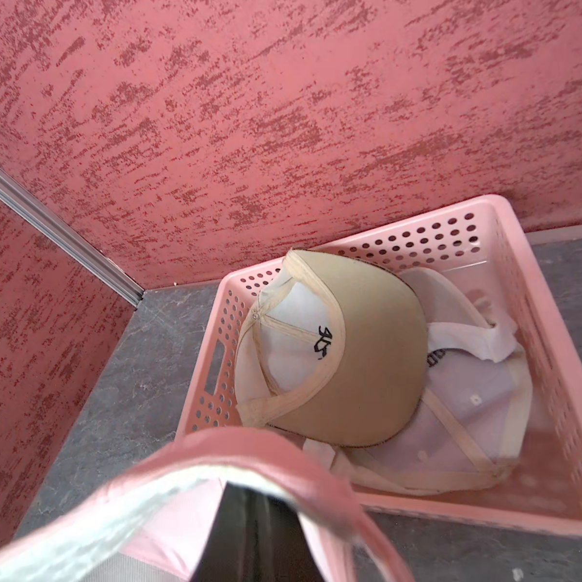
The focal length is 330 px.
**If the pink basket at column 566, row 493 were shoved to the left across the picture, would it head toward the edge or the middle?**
The middle.

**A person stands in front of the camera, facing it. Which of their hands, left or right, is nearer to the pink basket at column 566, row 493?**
Left.

